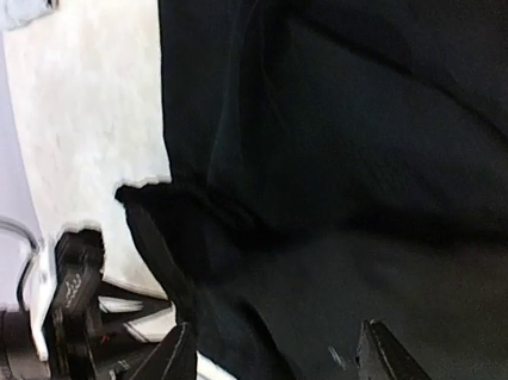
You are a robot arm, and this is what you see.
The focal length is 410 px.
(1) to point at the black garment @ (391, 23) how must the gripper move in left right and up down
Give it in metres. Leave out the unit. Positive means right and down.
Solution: +0.051, -0.061
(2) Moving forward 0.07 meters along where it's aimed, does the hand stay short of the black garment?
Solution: yes
